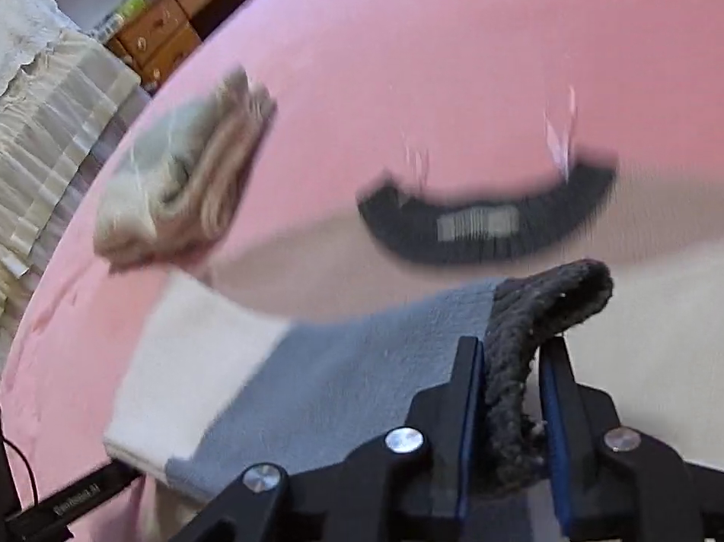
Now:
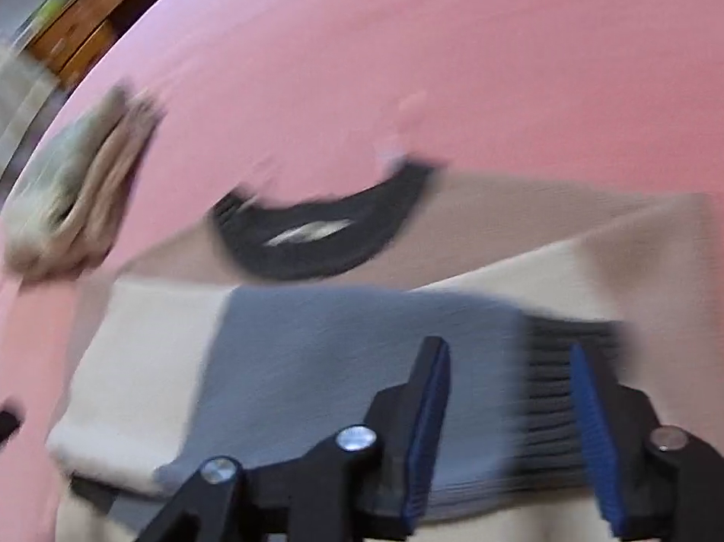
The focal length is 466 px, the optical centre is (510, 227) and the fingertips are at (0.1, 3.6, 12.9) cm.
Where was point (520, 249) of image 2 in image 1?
[703, 243]
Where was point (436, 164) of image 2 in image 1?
[609, 159]
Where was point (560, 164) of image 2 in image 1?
out of view
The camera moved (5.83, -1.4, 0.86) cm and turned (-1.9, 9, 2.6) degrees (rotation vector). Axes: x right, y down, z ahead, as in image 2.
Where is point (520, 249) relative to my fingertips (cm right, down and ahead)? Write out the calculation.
In image 1: (703, 243)
Lens distortion: too large to triangulate
Depth ≈ 23.4 cm
Right of the camera = (x - centre x) × depth / focal length = (520 - 510) × 23.4 / 466 = 0.5 cm
Down from the camera = (y - centre y) × depth / focal length = (249 - 227) × 23.4 / 466 = 1.1 cm
Offset = (right, down, depth) - fingertips = (0.5, 1.1, 23.4) - (0.1, 3.6, 12.9) = (0.4, -2.5, 10.5) cm
If I closed now, would that point be between the fingertips? no
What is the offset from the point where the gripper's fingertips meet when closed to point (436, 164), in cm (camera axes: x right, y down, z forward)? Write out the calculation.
In image 1: (609, 159)
Lens distortion: small
Without the rotation = (609, 159) rotated by (1.9, -9, -2.6) degrees = (531, 142)
Parallax in x = 531 - 436 = 95 px
Pixels from centre = 531 - 510 = 21 px
Depth = (focal length × move right - pixels from centre × move ahead) / parallax = (466 × 5.83 - 21 × 0.86) / 95 = (2716.78 - 18.06) / 95 = 2698.72 / 95 = 28.4 cm
Right of the camera = (x - centre x) × depth / focal length = (436 - 510) × 28.4 / 466 = -4.5 cm
Down from the camera = (y - centre y) × depth / focal length = (164 - 227) × 28.4 / 466 = -3.8 cm
Offset = (right, down, depth) - fingertips = (-4.5, -3.8, 28.4) - (0.1, 3.6, 12.9) = (-4.6, -7.4, 15.5) cm
If I closed now, would that point be between the fingertips? no
